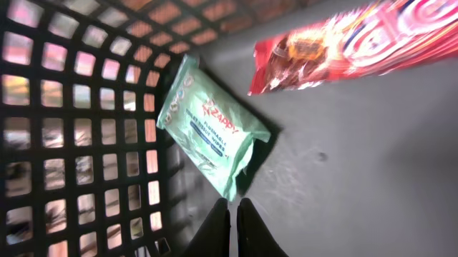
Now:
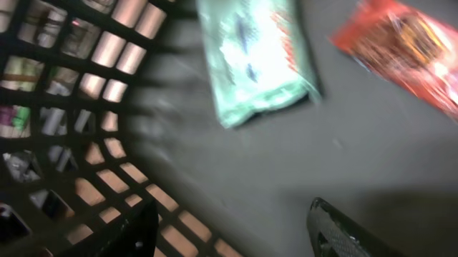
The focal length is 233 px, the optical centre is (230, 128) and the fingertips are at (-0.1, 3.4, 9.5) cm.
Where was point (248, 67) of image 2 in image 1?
[216, 149]
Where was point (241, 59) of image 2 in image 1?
[208, 148]
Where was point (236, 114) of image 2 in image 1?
[232, 187]
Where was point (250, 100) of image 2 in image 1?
[231, 170]
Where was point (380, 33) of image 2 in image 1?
[276, 64]
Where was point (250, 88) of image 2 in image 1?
[225, 162]
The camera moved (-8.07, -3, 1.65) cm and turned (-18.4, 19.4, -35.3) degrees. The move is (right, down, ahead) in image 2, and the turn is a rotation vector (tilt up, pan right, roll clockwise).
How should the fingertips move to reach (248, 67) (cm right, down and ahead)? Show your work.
Match in image 1: (216, 149)
Lens distortion: small
With the camera's turn undone = (216, 149) rotated by (18.4, -19.4, 35.3) degrees = (148, 36)
Parallax in x = 148 - 248 = -100 px
Pixels from centre = 148 - 230 = -82 px
Depth = (focal length * move right - pixels from centre * move ahead) / parallax = (233 * (-8.07) - (-82) * 1.65) / (-100) = (-1880.31 - (-135.3)) / (-100) = -1745.01 / (-100) = 17.5 cm
Right of the camera = (x - centre x) * depth / focal length = (248 - 230) * 17.5 / 233 = 1.4 cm
Down from the camera = (y - centre y) * depth / focal length = (67 - 128) * 17.5 / 233 = -4.6 cm
Offset = (right, down, depth) - fingertips = (1.4, -4.6, 17.5) - (-0.1, 3.4, 9.5) = (1.5, -8.0, 8.0) cm
Would the fingertips close on that exact spot? no
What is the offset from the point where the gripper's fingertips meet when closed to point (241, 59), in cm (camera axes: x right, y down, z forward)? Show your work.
Match in image 1: (208, 148)
Lens distortion: small
With the camera's turn undone = (208, 148) rotated by (18.4, -19.4, 35.3) degrees = (140, 29)
Parallax in x = 140 - 241 = -101 px
Pixels from centre = 140 - 230 = -90 px
Depth = (focal length * move right - pixels from centre * move ahead) / parallax = (233 * (-8.07) - (-90) * 1.65) / (-101) = (-1880.31 - (-148.5)) / (-101) = -1731.81 / (-101) = 17.1 cm
Right of the camera = (x - centre x) * depth / focal length = (241 - 230) * 17.1 / 233 = 0.8 cm
Down from the camera = (y - centre y) * depth / focal length = (59 - 128) * 17.1 / 233 = -5.1 cm
Offset = (right, down, depth) - fingertips = (0.8, -5.1, 17.1) - (-0.1, 3.4, 9.5) = (0.9, -8.5, 7.6) cm
Would the fingertips close on that exact spot? no
